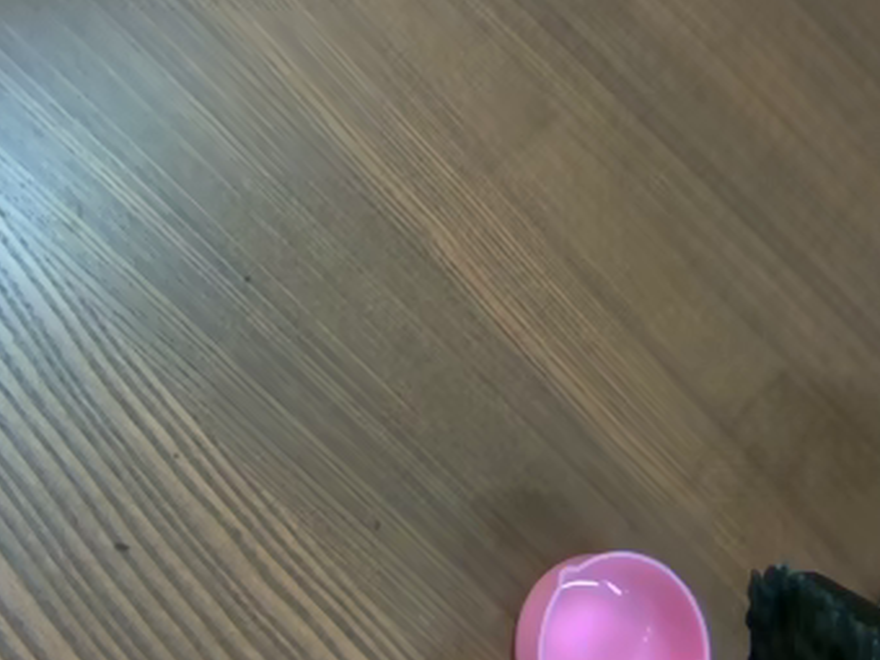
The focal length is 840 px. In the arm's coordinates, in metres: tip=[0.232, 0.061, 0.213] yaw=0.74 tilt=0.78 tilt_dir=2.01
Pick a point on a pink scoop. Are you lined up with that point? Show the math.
Pink scoop: pixel (614, 638)
Going straight down, the gripper lands at: (200, 566)
Offset right in the picture ≈ 0.167 m
Offset up in the picture ≈ -0.026 m
Picture right, in the arm's axes = (cos(yaw), sin(yaw)) = (cos(0.74), sin(0.74)) = (0.738, 0.674)
Picture up, in the arm's axes = (-sin(yaw), cos(yaw)) = (-0.674, 0.738)
Move = offset right · picture right + offset up · picture up = 0.167 · (0.738, 0.674) + (-0.026) · (-0.674, 0.738) = (0.141, 0.093) m
Goal = tip + move = (0.232, 0.061) + (0.141, 0.093) = (0.373, 0.154) m
Length of the move = √(0.141² + 0.093²) = 0.169 m
Lined up (within 0.02 m)? 0.169 ≥ 0.02, so no
